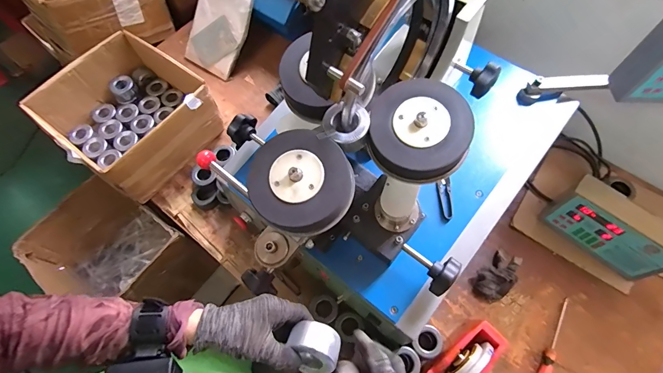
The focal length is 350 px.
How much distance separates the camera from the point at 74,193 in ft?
3.043

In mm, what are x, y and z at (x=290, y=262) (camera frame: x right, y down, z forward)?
(-88, 164, 742)

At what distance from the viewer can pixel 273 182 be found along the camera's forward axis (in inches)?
17.49

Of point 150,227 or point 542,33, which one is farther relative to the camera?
point 150,227

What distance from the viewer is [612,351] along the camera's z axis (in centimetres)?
69.7

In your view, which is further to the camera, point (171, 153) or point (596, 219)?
point (171, 153)

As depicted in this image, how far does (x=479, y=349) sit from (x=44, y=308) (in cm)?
64.9

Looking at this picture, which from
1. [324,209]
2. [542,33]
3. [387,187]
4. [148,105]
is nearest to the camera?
[324,209]

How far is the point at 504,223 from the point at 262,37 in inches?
32.81

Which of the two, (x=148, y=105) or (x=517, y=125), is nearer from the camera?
(x=517, y=125)

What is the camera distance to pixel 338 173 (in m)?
0.434

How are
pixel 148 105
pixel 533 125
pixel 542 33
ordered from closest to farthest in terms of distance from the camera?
pixel 533 125, pixel 542 33, pixel 148 105

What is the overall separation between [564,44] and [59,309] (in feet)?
3.323

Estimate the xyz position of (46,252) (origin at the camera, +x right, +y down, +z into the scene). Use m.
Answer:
(-0.750, 0.174, 0.910)

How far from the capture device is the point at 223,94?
103.0 centimetres

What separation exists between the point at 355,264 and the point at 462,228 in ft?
0.664

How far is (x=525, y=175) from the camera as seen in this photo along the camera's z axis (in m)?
0.633

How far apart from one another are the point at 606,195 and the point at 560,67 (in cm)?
32.0

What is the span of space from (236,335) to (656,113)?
3.073ft

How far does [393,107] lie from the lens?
457 mm

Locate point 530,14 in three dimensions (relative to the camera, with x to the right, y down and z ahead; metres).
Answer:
(0.447, -0.388, 0.784)

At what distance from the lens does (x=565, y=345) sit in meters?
0.709

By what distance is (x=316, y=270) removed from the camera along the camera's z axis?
0.706 meters
